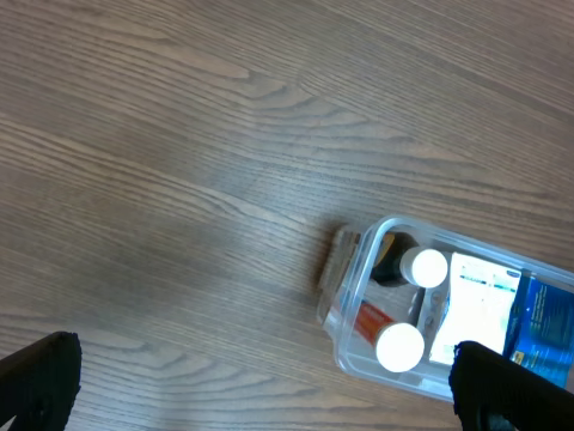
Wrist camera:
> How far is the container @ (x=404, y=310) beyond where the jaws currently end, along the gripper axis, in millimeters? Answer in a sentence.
Along the tool axis, the container @ (x=404, y=310) sits beyond the tool tip by 259 mm.
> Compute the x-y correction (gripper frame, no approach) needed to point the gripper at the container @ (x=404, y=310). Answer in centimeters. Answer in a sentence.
The sideways and vertical offset from the gripper's axis to the container @ (x=404, y=310) is 15.0 cm right and 20.2 cm down.
